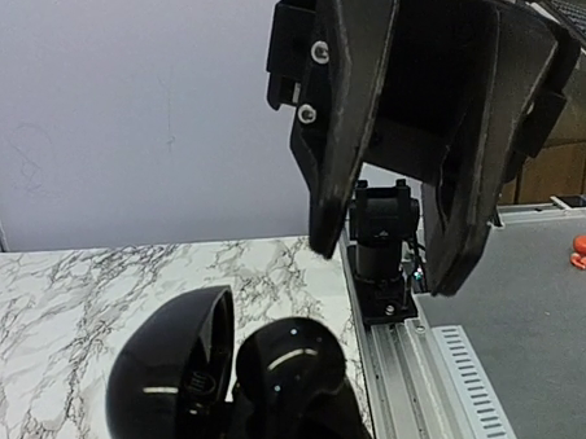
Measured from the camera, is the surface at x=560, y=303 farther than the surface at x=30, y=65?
No
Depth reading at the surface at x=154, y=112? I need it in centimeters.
72.4 centimetres
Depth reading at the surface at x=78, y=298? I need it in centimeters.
60.1 centimetres
